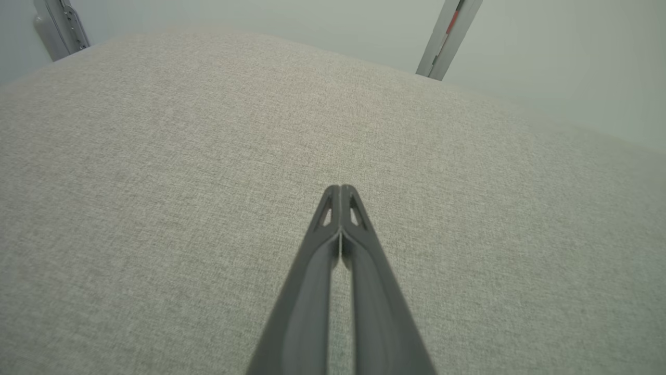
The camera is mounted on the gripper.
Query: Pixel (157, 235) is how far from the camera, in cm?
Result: 14
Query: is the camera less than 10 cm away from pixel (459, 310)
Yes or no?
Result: No
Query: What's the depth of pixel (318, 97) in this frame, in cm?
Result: 27
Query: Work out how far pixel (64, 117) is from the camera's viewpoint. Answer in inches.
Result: 7
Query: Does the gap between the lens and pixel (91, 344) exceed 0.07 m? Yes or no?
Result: Yes
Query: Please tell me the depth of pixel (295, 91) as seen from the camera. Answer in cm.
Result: 27
